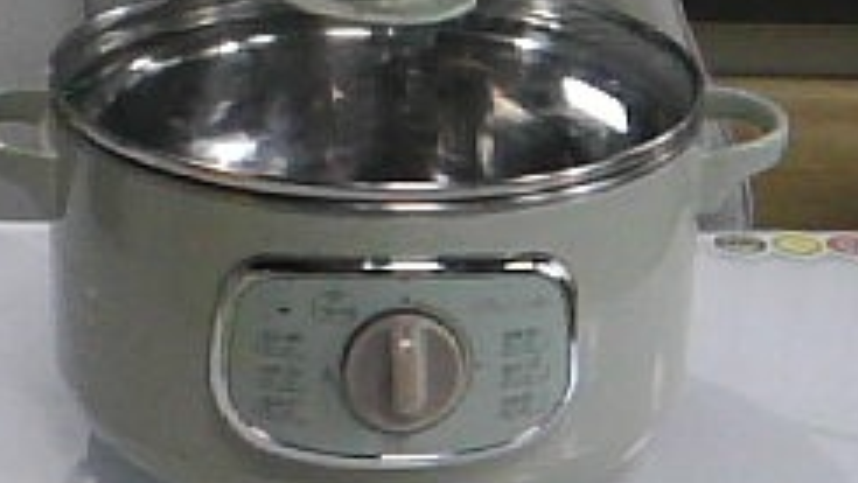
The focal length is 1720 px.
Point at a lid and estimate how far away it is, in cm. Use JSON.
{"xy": [337, 92], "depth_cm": 59.1}
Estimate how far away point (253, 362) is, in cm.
55.8
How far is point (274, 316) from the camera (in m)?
0.548
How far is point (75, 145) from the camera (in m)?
0.581
